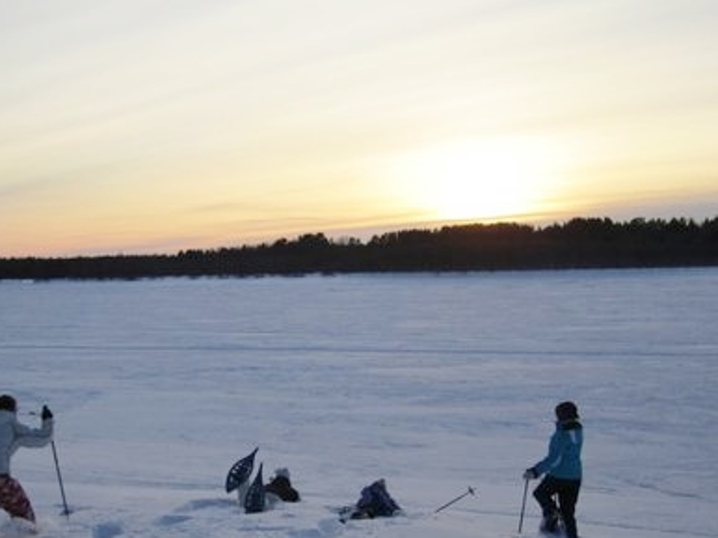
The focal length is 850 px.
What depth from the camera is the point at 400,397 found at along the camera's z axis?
15800 mm

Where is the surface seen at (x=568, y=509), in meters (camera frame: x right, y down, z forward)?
(1.68, 1.95, 7.08)

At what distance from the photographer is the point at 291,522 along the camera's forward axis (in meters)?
6.88

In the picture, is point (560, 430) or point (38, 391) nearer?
point (560, 430)

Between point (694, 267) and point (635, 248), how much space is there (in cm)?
1417

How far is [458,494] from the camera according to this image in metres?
9.46

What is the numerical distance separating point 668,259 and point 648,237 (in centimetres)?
1763

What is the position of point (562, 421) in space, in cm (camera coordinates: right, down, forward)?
(168, 128, 728)

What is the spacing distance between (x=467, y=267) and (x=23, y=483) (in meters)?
63.7

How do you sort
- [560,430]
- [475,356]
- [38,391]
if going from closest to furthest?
1. [560,430]
2. [38,391]
3. [475,356]

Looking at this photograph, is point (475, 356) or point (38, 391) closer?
point (38, 391)

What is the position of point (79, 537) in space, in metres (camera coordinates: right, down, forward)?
(-2.20, 2.11, 6.48)

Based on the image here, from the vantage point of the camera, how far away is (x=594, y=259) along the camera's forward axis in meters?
68.7

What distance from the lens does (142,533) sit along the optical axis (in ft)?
21.4

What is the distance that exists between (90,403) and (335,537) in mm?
10443

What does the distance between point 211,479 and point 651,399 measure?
841 cm

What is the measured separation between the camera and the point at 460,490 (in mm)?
9669

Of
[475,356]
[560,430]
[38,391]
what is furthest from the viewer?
[475,356]

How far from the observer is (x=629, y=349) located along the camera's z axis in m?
21.1

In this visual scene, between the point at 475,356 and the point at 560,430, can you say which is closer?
the point at 560,430

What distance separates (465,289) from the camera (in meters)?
46.3

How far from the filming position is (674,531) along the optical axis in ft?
26.4

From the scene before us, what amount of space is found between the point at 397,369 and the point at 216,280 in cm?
5079
